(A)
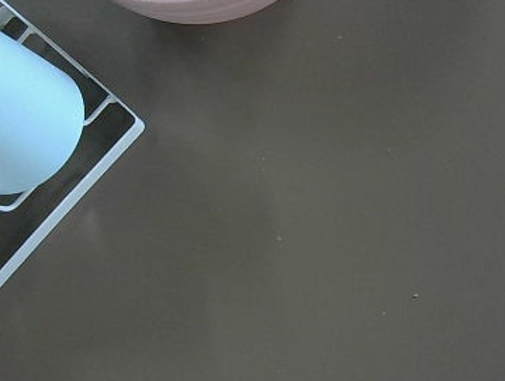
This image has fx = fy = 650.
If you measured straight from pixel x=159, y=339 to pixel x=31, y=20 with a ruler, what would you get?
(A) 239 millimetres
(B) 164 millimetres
A

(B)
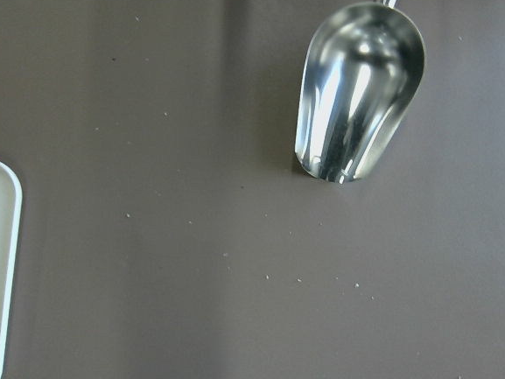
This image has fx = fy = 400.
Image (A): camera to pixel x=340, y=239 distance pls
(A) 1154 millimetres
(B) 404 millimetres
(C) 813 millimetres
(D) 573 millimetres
B

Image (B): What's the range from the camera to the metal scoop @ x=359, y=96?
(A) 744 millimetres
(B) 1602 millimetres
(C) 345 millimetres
C

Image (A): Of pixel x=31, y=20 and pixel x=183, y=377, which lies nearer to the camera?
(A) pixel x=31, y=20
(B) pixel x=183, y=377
B

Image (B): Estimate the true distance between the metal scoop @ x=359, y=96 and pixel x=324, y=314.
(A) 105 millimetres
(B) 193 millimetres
B

